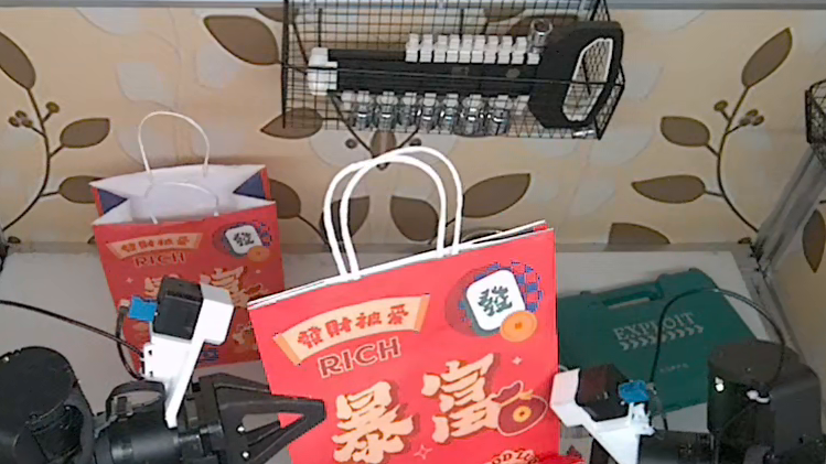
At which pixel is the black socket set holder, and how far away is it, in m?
(571, 75), 0.853 m
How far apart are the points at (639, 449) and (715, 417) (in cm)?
6.0
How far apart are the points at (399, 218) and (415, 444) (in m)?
0.669
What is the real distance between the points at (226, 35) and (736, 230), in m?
0.808
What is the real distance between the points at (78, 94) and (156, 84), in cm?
10.7
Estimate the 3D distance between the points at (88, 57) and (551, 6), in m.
0.563
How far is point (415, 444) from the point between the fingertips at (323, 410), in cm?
8.4
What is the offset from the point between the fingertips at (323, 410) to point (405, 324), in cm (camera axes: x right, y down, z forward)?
5.6, -6.1, -2.2
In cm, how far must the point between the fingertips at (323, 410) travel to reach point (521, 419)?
15.8
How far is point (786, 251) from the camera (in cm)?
123.3
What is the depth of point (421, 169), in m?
0.484
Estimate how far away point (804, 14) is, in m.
0.969
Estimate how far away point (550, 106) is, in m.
0.882
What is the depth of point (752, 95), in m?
1.057
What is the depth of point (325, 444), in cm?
58.9
